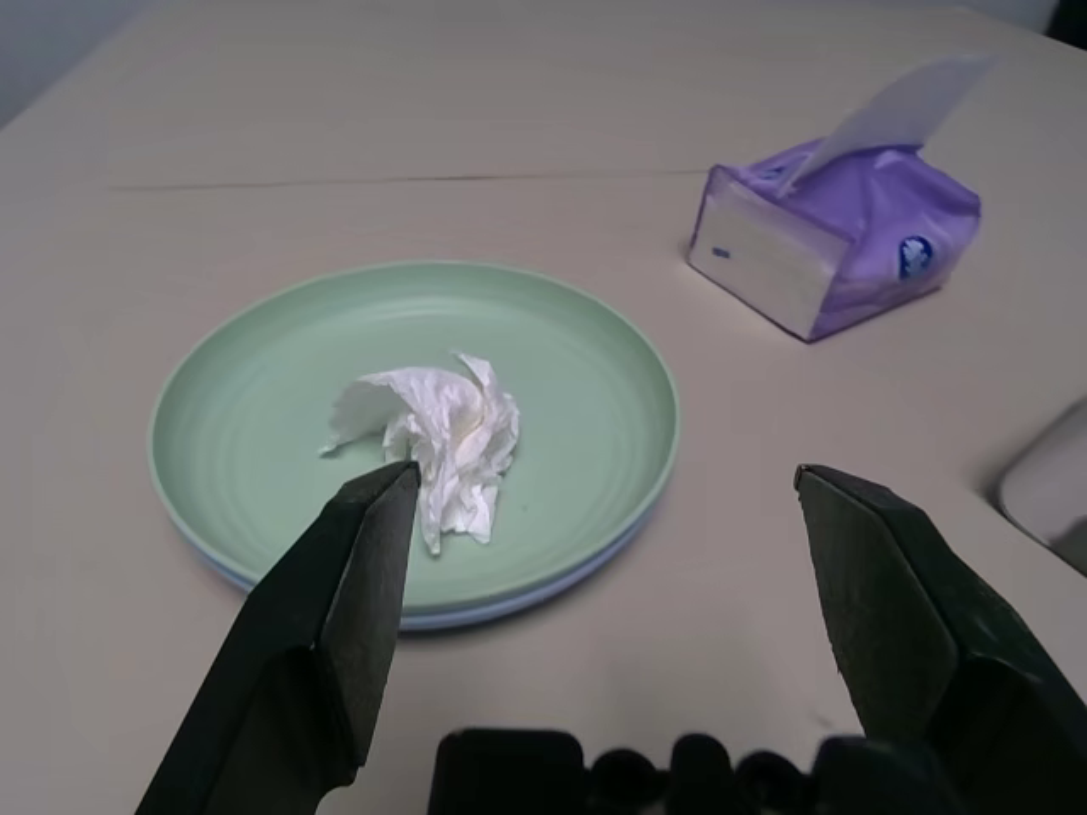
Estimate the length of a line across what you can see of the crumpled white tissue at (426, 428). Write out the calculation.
Real span ≈ 5.9 cm
Edges: (365, 373), (500, 495)
Apparent span = √((500 - 365)² + (495 - 373)²) = 182 px
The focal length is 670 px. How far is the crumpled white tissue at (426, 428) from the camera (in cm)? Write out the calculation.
Distance = focal length × real span / apparent span = 670 × 5.9 / 182 = 21.7 cm
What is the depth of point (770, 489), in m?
0.26
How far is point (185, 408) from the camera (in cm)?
23.2
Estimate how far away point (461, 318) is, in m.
0.30
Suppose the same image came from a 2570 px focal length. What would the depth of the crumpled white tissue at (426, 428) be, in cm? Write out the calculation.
Distance = focal length × real span / apparent span = 2570 × 5.9 / 182 = 83.3 cm
